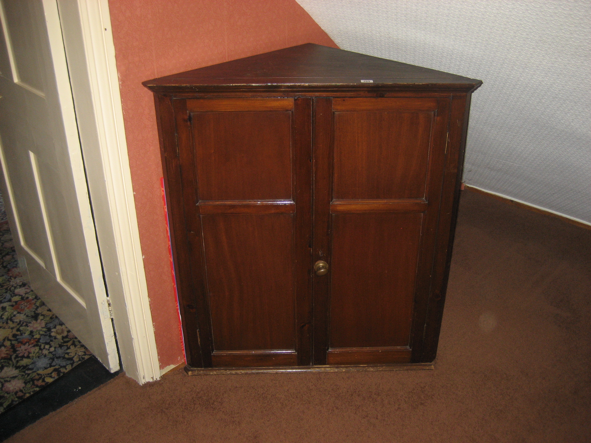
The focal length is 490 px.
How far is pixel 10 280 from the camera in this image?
2.63 m

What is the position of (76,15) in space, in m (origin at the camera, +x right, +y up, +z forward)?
(-0.62, 0.59, 1.38)

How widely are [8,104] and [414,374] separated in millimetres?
1987

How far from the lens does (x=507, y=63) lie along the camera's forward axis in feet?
5.18

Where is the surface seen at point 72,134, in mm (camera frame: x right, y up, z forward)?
(-744, 289, 1618)

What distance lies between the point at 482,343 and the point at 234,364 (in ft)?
3.73

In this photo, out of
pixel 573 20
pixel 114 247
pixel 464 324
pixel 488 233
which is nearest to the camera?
pixel 573 20

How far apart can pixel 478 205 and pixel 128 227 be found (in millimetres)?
2595

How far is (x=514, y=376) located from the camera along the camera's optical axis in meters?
2.04

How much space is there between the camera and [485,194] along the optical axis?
11.8 ft

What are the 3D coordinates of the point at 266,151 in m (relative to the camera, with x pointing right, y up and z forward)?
(-0.10, 0.23, 1.60)

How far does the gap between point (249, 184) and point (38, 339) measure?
1.37 metres

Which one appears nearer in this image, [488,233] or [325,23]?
[325,23]

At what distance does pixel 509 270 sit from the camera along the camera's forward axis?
9.11 feet

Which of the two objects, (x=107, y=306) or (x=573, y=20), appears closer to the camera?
(x=573, y=20)

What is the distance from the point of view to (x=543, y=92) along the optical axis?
165 centimetres

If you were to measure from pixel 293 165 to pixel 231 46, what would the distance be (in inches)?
21.3

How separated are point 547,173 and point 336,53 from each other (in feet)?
4.22

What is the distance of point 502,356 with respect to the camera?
2158 mm

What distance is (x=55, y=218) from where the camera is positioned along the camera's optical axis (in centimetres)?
197

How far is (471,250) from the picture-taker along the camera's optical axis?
9.68 feet

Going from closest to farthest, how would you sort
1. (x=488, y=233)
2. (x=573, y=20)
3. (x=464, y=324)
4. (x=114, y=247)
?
(x=573, y=20), (x=114, y=247), (x=464, y=324), (x=488, y=233)

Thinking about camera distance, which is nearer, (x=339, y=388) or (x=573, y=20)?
(x=573, y=20)
